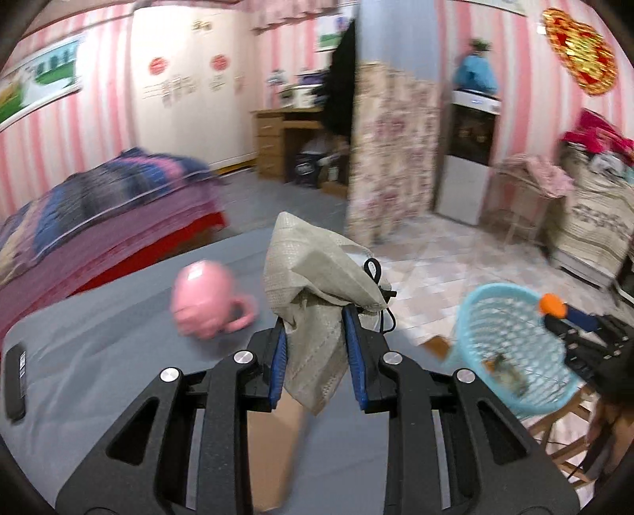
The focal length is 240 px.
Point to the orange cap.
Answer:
[550,304]

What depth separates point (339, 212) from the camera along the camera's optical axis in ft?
5.769

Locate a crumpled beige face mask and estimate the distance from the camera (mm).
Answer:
(313, 273), 105 mm

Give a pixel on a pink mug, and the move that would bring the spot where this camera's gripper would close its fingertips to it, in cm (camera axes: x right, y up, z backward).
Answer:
(206,303), offset (-12.4, -2.3, -12.1)

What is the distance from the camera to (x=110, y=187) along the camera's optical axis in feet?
2.587

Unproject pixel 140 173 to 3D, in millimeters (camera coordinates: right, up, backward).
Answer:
(-850, 377, -908)

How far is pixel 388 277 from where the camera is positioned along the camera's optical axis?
114.1cm

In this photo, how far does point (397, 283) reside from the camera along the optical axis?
3.630 ft

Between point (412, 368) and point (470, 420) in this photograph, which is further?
point (412, 368)

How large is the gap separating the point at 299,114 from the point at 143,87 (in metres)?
1.587

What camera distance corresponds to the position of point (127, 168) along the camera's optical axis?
0.987 meters

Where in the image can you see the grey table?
[99,356]

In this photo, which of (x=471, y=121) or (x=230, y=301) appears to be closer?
(x=230, y=301)

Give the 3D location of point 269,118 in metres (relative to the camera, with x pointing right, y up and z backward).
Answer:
(-0.444, 1.254, -2.031)

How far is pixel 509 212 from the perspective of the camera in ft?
4.896

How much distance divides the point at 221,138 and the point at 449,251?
2562 mm

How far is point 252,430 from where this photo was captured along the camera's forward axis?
0.181 meters

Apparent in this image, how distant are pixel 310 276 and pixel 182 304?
213 millimetres

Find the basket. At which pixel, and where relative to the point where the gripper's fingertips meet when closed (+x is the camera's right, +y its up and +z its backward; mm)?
[511,336], offset (387, -134, -220)

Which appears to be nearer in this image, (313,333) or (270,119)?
(313,333)

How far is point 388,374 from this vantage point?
69 mm

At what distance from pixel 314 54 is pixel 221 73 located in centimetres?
105.5
